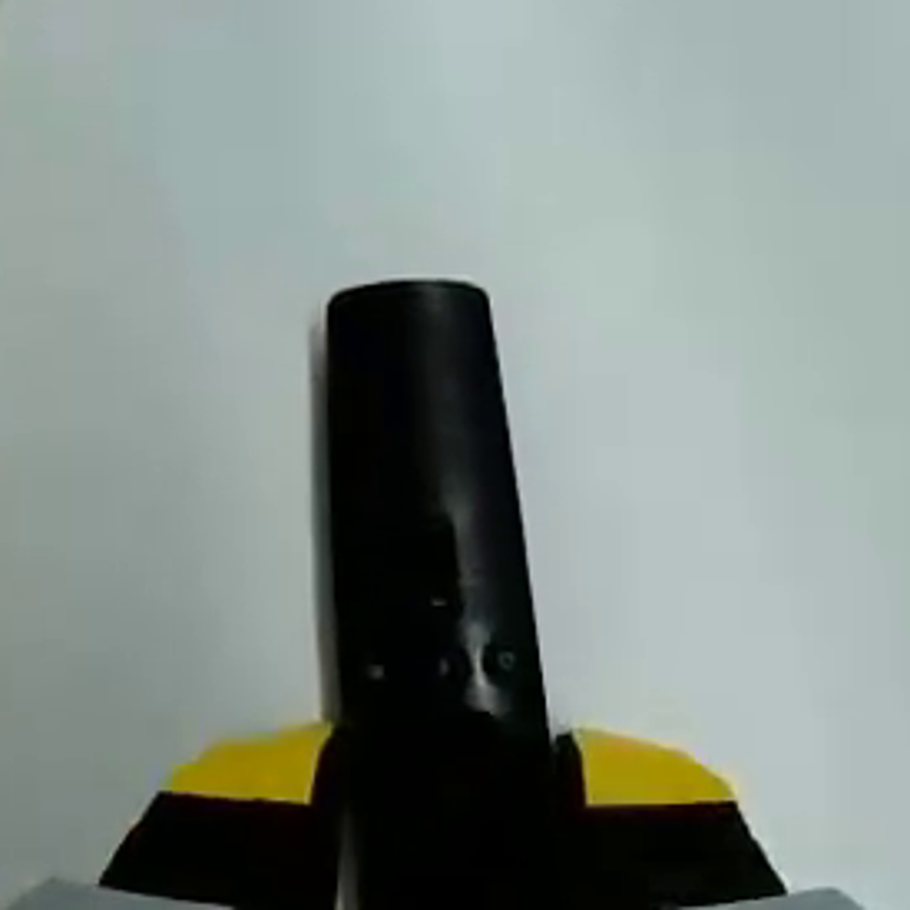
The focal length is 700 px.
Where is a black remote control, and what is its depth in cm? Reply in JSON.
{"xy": [448, 756], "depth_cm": 10.6}
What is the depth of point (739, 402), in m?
0.176
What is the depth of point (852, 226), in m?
0.205
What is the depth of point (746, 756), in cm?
13.5
